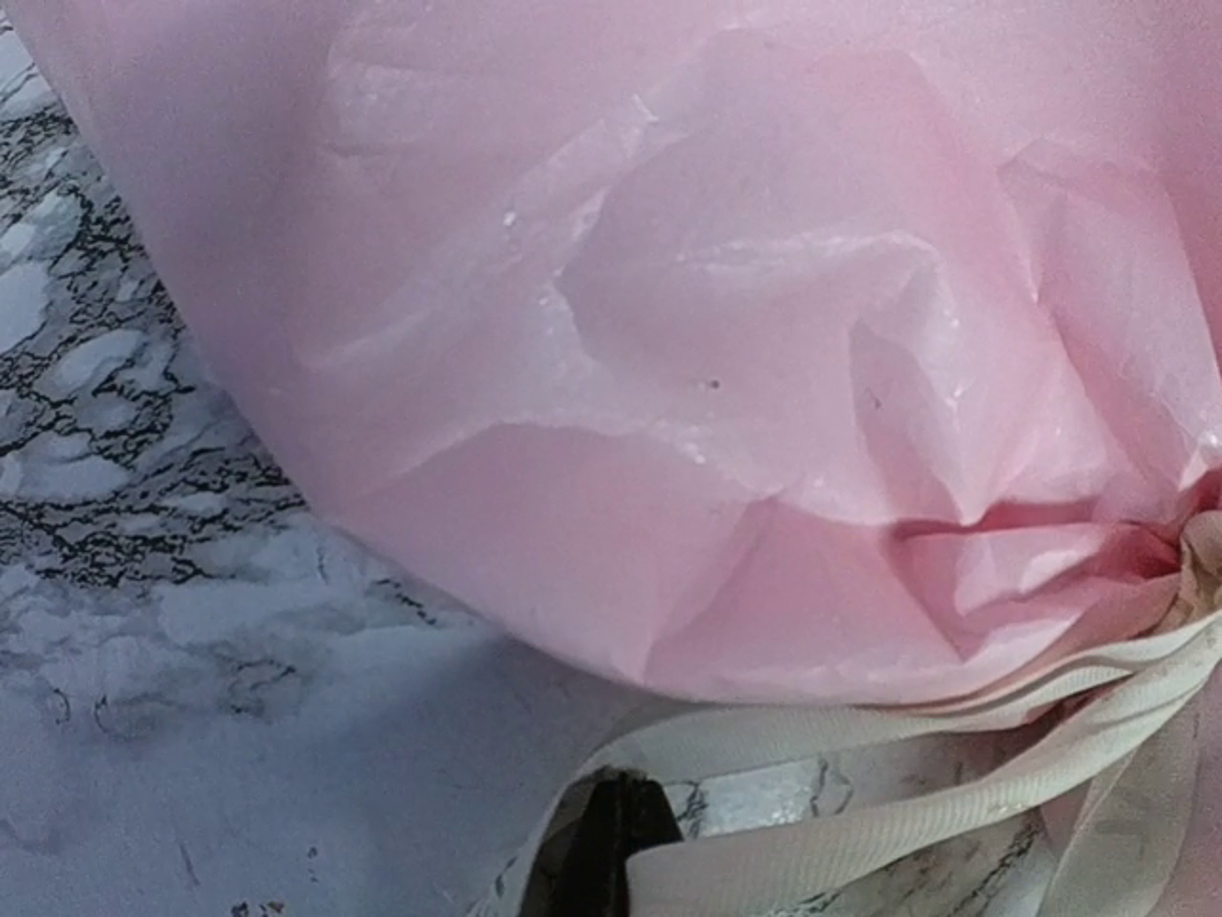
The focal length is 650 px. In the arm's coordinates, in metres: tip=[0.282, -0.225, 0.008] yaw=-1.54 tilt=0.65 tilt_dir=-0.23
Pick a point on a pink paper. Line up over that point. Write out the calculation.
Pink paper: at (846, 339)
Where the gripper would land: (625, 801)
Error right in the picture ≈ 0.018 m
Error up in the picture ≈ 0.062 m
Picture right, in the arm's axes = (cos(yaw), sin(yaw)) = (cos(-1.54), sin(-1.54)) = (0.031, -1.000)
Picture up, in the arm's axes = (-sin(yaw), cos(yaw)) = (1.000, 0.031)
Move = error right * picture right + error up * picture up = 0.018 * (0.031, -1.000) + 0.062 * (1.000, 0.031) = (0.063, -0.016) m
New position = tip + move = (0.282, -0.225) + (0.063, -0.016) = (0.345, -0.241) m
Length of the move = sqrt(0.063^2 + (-0.016)^2) = 0.065 m
Lined up before moving (within 0.02 m)? 0.065 >= 0.02, so no
